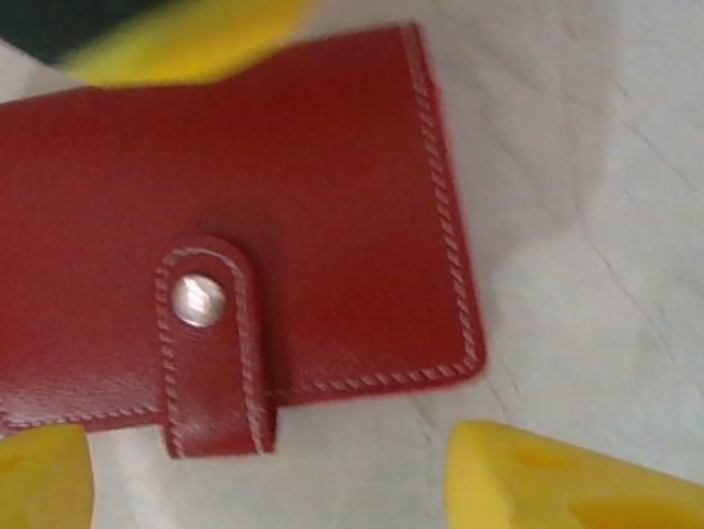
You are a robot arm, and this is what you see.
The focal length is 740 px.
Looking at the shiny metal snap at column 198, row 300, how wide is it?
10 millimetres

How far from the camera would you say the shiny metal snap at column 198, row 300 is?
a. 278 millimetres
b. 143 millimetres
b. 143 millimetres

